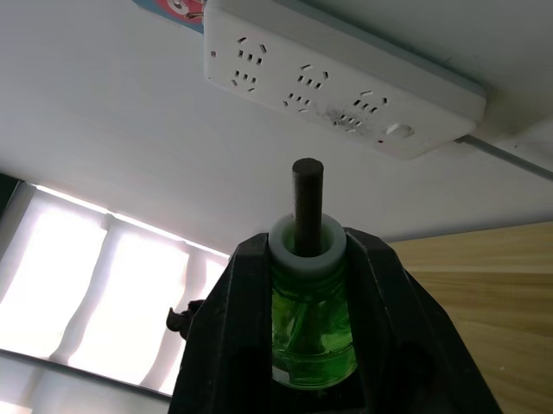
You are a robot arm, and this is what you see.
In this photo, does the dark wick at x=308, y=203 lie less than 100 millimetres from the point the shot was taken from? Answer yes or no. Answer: Yes
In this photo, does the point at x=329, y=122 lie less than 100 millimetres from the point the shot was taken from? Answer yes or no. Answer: No
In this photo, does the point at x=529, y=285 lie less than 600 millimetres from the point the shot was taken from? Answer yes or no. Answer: Yes
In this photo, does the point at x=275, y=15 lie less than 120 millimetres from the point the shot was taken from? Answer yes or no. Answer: No
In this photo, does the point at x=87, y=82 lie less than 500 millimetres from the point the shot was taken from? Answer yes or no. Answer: Yes
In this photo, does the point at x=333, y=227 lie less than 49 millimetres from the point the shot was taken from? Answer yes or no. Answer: No
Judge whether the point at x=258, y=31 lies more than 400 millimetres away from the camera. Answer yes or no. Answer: No
